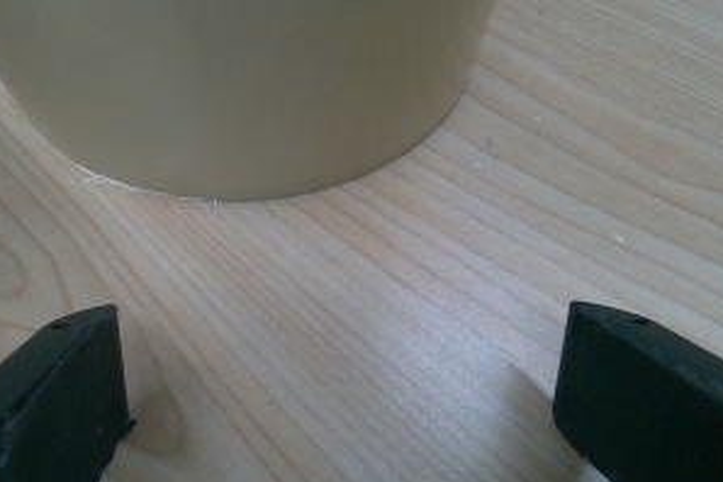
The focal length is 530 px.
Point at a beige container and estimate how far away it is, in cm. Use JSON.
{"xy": [239, 101], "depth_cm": 9.8}
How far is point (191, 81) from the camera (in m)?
0.09
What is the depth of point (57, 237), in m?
0.12
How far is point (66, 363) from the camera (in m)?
0.07
